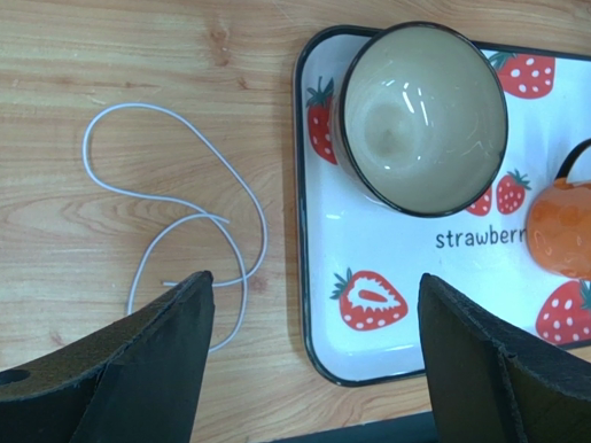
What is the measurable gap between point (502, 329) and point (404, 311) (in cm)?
30.3

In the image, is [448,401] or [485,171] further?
[485,171]

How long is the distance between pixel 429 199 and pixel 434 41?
107mm

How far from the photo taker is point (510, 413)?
75 millimetres

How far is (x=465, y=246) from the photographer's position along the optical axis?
0.412 metres

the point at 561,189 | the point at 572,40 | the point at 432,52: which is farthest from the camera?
the point at 572,40

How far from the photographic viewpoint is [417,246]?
1.301 ft

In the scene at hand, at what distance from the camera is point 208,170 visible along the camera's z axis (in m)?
0.346

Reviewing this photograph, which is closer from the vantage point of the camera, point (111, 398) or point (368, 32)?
point (111, 398)

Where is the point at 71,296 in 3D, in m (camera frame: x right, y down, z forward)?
(-0.141, 0.048, 0.319)

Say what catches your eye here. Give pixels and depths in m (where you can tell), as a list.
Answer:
- strawberry tray [302, 231]: 0.356 m
- loose white cable [212, 217]

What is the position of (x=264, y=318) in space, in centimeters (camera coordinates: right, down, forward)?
(-2.2, 7.0, 35.9)

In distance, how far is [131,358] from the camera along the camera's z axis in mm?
85

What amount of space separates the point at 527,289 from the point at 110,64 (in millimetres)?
381

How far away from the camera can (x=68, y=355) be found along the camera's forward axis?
3.41 inches

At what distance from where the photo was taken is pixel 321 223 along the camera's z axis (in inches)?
14.52

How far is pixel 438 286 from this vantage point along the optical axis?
127mm

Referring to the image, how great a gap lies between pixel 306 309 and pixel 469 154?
0.162 m
